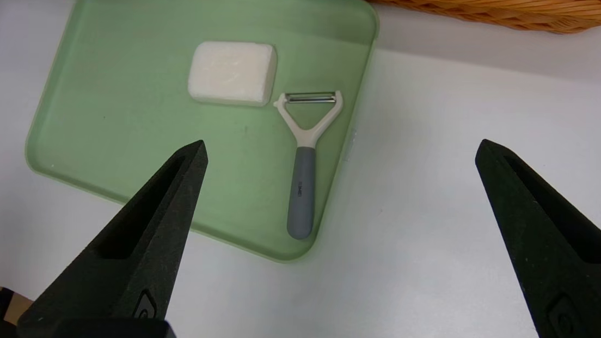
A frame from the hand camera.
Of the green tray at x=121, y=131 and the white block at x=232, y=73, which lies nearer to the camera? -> The white block
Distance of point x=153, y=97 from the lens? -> 40.6cm
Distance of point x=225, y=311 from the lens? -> 35.0cm
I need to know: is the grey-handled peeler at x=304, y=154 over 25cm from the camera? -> Yes
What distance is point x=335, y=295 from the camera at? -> 32.4cm
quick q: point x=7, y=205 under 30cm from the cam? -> No
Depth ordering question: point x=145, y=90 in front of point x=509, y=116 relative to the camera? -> No
